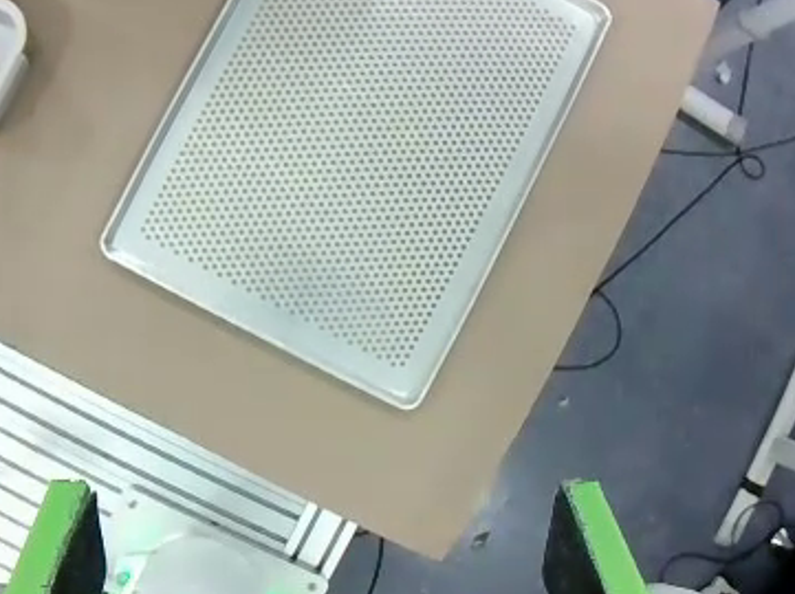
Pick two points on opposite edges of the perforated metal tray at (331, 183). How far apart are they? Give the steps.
Physical size ≈ 30.9 cm
Opposite edges: (202, 48), (516, 212)
Size in the image = √((516 − 202)² + (212 − 48)²) = 354 px
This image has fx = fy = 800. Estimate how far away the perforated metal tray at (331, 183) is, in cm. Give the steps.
Depth = focal length × physical size / size in the image = 800 × 30.9 / 354 = 69.8 cm
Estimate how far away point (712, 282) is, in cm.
160.5
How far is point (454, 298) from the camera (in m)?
0.680
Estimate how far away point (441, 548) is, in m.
0.695
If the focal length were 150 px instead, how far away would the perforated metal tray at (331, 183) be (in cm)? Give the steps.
Depth = focal length × physical size / size in the image = 150 × 30.9 / 354 = 13.1 cm
